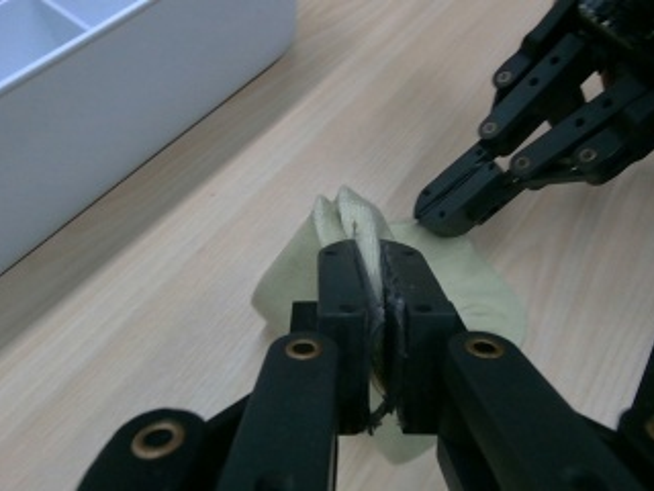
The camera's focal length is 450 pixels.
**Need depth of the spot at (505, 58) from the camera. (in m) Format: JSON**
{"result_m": 0.287}

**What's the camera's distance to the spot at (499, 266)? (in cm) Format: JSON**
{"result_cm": 21.2}

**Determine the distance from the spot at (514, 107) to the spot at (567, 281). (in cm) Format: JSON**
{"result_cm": 8.8}

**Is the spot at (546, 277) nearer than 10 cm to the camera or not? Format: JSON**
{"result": false}

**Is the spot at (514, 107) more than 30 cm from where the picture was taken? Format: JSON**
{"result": false}

